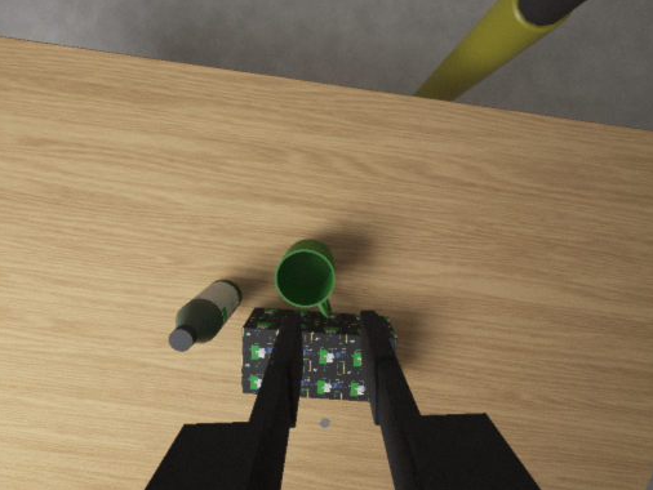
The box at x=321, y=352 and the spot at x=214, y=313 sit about 167 mm from each other.
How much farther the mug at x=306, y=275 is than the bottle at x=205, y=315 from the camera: 103 mm.
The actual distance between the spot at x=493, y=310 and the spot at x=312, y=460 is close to 451 mm.
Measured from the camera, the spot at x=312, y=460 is 560 mm away.
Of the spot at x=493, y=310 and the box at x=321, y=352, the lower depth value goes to the box at x=321, y=352.
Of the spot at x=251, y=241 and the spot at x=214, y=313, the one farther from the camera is the spot at x=251, y=241.
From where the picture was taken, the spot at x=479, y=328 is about 503 mm away.
